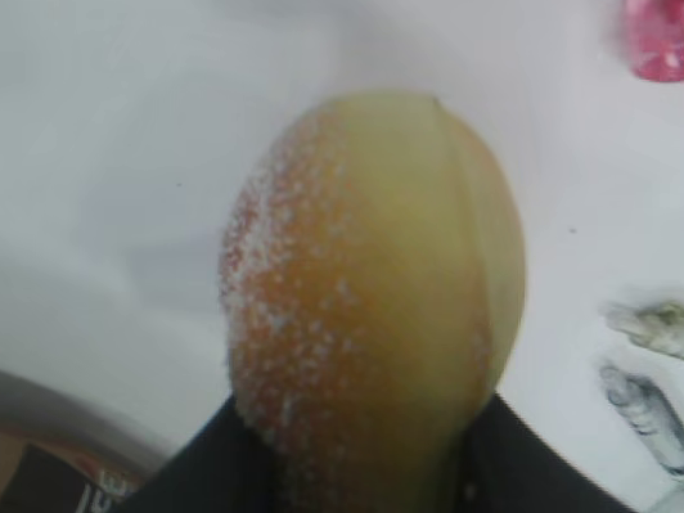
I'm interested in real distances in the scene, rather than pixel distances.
Calculate the distance from the point at (392, 325) to the point at (238, 108). A rough figure will do.
Approximately 83 mm

Depth-wise, which is further back, the point at (463, 392) or the point at (64, 176)?
The point at (64, 176)

Report the depth value at the point at (10, 247). A rough figure will do.
Approximately 154 mm

The point at (530, 158) and the point at (392, 325): which one is nearer to the camera?
The point at (392, 325)

is the camera less than 70 mm away from the point at (238, 108)
Return a boolean.
False

Find the distance between the point at (203, 115) and the camera. A rough figure will do.
Approximately 141 mm

How much distance lies between the point at (463, 392) and the point at (10, 247), point to point? A rough figure will do.
Approximately 121 mm

